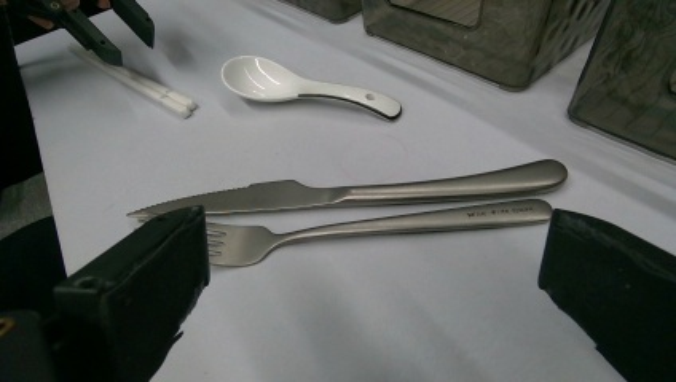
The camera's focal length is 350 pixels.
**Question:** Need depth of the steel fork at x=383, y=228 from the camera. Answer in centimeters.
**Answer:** 16.4 cm

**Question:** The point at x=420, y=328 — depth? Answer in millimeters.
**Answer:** 135 mm

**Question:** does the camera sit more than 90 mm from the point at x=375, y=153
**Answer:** Yes

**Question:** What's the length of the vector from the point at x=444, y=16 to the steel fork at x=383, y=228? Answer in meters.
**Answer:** 0.150 m

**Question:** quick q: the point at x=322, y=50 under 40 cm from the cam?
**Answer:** Yes

